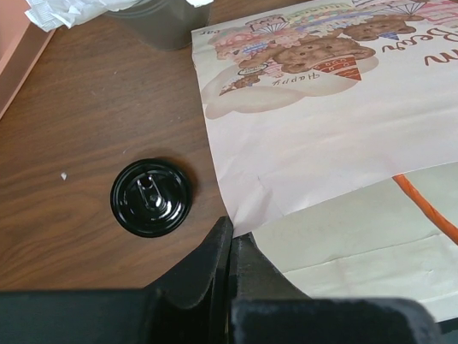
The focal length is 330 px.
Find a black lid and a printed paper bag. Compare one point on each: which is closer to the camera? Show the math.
Black lid: pixel (150, 194), depth ≈ 39.1 cm
Printed paper bag: pixel (333, 96), depth ≈ 17.3 cm
Depths: 17.3 < 39.1
Answer: printed paper bag
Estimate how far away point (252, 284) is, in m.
0.08
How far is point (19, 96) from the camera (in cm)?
39.2
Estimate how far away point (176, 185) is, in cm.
38.9
